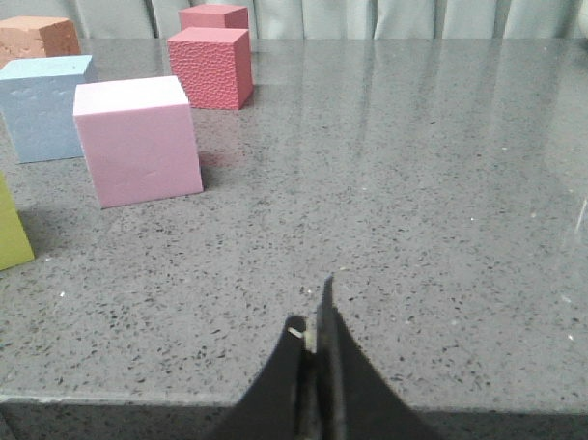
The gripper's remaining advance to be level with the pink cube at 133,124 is 174 millimetres.
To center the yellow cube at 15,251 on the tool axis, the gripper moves 149 millimetres left and 28 millimetres down.
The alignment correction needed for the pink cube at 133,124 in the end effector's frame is 102 millimetres left and 26 millimetres up.
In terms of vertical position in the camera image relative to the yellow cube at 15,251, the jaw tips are further down.
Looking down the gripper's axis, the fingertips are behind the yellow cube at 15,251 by 121 millimetres.
